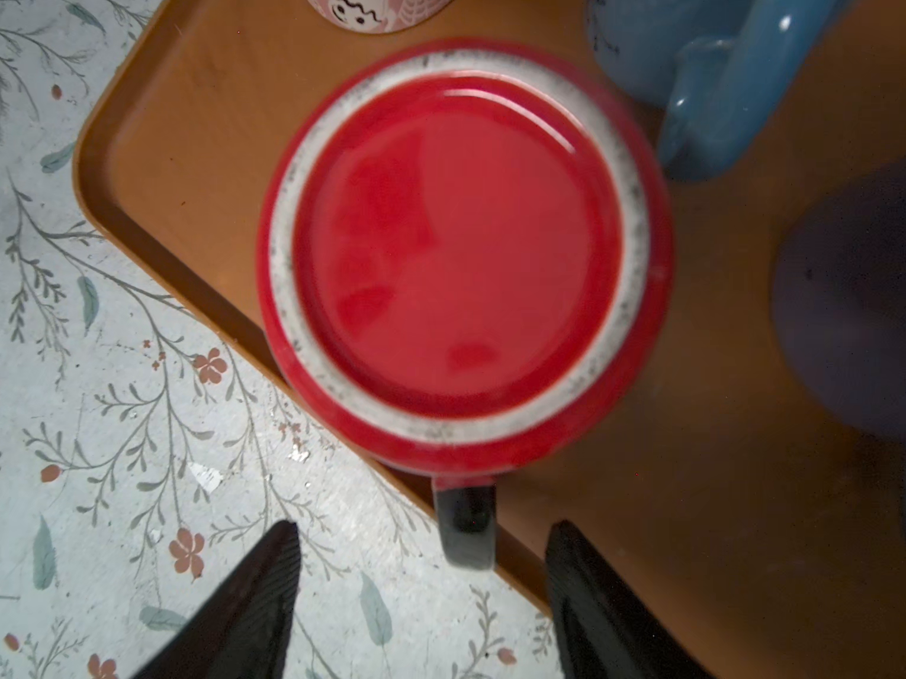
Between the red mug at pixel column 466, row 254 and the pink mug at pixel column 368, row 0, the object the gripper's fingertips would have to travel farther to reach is the pink mug.
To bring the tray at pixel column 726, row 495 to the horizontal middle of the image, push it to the left.
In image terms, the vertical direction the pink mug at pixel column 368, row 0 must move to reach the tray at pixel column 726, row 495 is down.
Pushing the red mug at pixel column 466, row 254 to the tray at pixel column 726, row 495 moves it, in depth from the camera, farther
